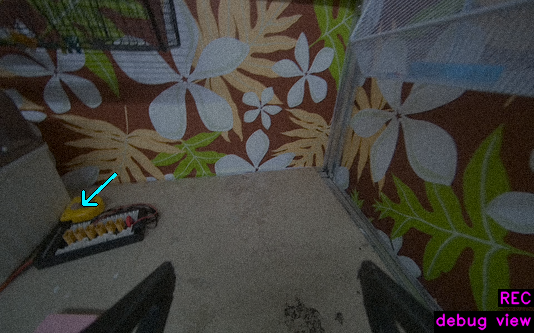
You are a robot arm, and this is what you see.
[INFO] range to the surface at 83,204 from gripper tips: 439 millimeters
